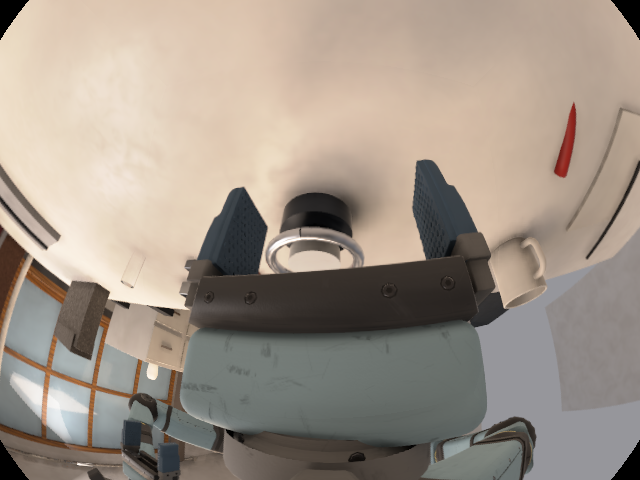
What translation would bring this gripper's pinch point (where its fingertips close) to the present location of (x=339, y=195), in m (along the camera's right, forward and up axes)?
(0.014, 0.112, 0.023)

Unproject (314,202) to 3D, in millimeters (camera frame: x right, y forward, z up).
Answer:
(-6, 229, 38)

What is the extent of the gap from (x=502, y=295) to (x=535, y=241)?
0.338ft

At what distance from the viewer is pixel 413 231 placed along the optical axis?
284mm

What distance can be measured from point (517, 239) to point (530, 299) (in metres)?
0.114

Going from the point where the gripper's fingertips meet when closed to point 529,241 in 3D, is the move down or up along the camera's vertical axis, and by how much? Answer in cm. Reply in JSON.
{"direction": "down", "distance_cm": 2.7}

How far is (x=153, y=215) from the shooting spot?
272 millimetres

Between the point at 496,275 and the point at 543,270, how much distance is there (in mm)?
94

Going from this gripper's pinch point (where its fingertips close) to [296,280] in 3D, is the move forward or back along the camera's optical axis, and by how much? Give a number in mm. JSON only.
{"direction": "back", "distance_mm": 59}

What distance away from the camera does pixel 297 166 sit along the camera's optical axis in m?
0.212

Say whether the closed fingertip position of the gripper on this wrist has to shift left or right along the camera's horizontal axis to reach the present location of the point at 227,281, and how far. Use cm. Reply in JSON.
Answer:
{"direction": "left", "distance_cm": 4.0}

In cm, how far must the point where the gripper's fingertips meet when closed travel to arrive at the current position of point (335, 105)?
8.9

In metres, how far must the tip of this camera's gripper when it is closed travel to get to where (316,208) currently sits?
0.096

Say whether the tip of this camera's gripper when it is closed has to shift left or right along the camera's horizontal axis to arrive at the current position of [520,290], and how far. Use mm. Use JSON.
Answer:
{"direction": "right", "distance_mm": 290}

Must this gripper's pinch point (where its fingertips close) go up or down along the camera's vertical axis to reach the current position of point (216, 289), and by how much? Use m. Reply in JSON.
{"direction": "down", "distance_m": 0.043}

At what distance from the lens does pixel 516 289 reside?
246 mm

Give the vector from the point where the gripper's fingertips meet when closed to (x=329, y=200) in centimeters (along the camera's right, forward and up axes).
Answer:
(0.3, 10.5, 1.6)

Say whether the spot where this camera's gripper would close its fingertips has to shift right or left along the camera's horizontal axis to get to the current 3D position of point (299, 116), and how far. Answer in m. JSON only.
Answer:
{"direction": "left", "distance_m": 0.024}

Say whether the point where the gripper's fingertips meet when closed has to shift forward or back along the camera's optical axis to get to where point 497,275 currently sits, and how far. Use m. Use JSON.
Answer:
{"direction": "forward", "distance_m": 0.167}

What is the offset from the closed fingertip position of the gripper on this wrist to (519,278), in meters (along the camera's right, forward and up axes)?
(0.294, 0.118, -0.083)
